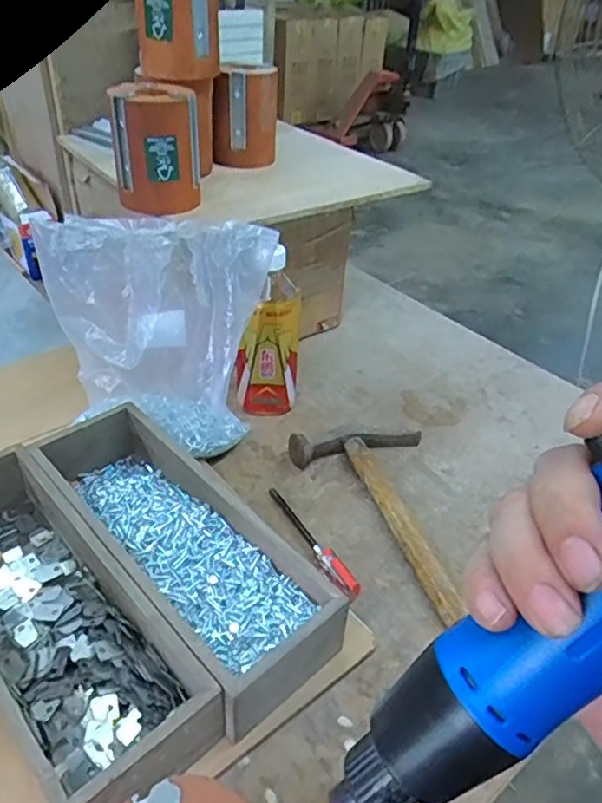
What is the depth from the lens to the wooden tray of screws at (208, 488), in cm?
47.6
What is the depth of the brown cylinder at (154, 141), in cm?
57.2
